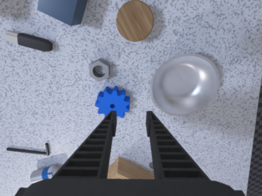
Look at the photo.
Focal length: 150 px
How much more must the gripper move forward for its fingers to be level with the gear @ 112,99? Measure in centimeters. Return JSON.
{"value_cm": 6.1}
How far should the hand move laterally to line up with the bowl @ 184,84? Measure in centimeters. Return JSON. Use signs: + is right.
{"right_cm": 7.5}
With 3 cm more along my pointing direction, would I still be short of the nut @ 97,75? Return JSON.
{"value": true}
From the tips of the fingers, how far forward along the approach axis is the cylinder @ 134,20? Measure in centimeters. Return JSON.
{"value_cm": 5.6}
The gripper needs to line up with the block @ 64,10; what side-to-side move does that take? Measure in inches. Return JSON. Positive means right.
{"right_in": -2.6}
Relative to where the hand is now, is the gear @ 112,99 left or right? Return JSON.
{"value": "left"}
